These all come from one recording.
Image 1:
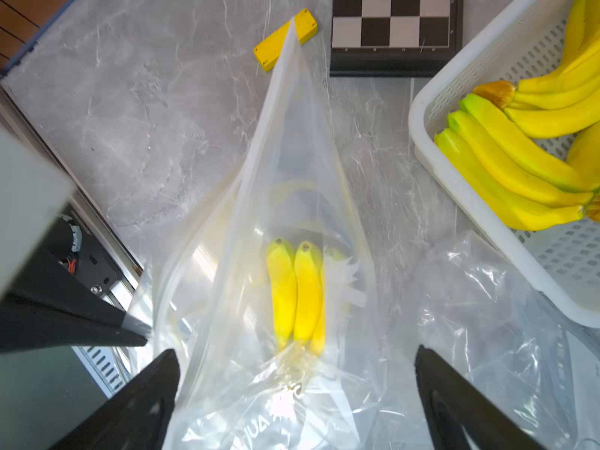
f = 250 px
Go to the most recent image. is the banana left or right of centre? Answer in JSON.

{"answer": "right"}

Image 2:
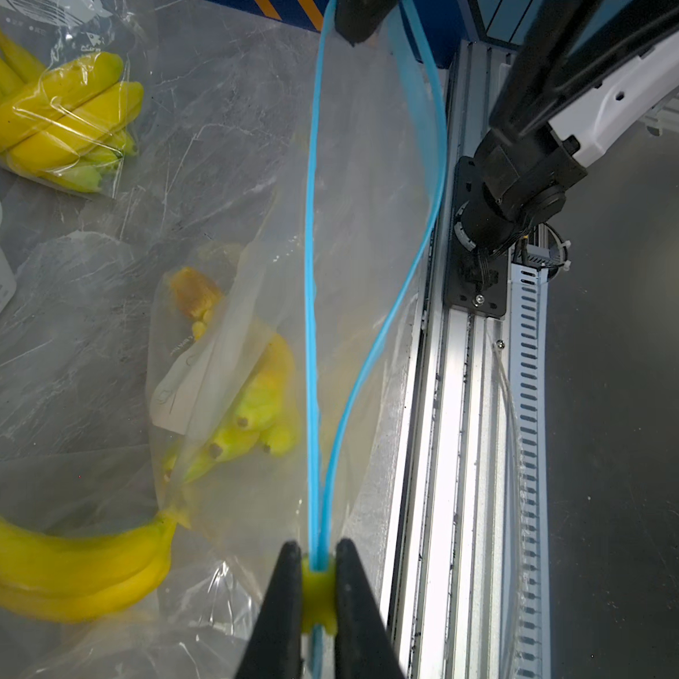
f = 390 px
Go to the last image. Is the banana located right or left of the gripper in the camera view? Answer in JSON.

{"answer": "left"}

